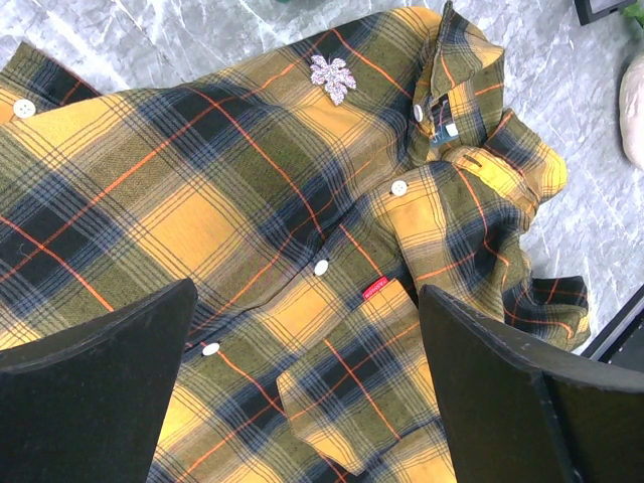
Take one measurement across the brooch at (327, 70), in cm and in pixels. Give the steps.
Real span ≈ 3.8 cm
Endpoints: (312, 55), (348, 91)
Span in pixels = √((348 - 312)² + (91 - 55)²) = 51 px
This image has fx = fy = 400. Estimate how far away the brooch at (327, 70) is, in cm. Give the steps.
Distance = focal length × real span / span in pixels = 400 × 3.8 / 51 = 29.8 cm
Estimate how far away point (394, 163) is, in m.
0.325
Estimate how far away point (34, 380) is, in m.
0.067
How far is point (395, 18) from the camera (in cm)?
30.1
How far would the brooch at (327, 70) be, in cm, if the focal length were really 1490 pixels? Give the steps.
Distance = focal length × real span / span in pixels = 1490 × 3.8 / 51 = 111.0 cm
